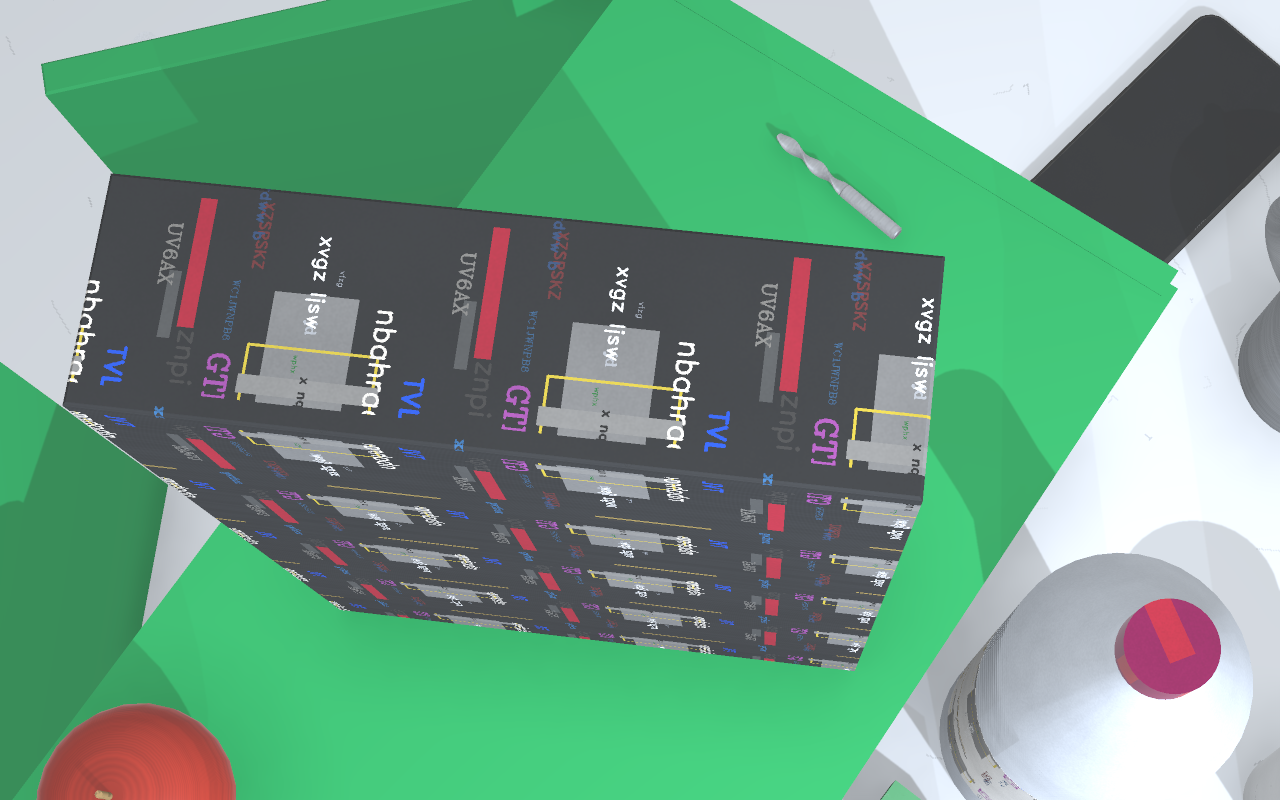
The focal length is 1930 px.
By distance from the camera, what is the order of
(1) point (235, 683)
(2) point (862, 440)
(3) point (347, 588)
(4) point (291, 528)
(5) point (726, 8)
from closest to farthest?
(2) point (862, 440)
(4) point (291, 528)
(3) point (347, 588)
(1) point (235, 683)
(5) point (726, 8)

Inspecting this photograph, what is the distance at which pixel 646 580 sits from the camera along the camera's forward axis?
0.548 m

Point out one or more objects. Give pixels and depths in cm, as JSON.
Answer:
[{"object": "phone", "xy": [1175, 140], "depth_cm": 96.5}, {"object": "box", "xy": [523, 410], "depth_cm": 41.2}]

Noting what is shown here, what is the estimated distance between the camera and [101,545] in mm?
872

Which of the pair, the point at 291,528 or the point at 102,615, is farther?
the point at 102,615

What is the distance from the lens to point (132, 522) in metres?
0.909

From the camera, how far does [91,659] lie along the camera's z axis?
2.866 feet

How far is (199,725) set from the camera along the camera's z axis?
0.658 meters

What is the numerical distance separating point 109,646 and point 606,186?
344mm

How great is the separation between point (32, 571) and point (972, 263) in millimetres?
401

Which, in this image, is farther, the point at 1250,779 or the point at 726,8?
the point at 1250,779

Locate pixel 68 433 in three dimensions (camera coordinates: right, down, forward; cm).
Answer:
(-24.3, 1.4, 81.9)

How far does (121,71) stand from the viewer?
76.1cm

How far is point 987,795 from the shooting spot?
83.0 centimetres

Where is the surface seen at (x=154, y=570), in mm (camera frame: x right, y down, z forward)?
(-239, 84, 947)

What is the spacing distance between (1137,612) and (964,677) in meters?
0.226

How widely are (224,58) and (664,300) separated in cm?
40.3

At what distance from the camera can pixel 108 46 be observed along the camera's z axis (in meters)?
1.022
